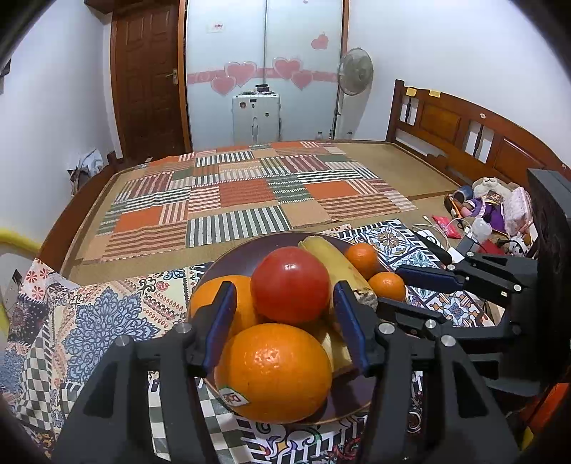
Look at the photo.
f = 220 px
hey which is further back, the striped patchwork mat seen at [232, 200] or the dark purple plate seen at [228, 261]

The striped patchwork mat.

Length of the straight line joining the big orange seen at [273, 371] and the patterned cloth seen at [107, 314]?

~213 millimeters.

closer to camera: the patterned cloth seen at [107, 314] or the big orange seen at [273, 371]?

The big orange.

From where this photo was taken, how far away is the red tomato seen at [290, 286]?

~113 millimeters.

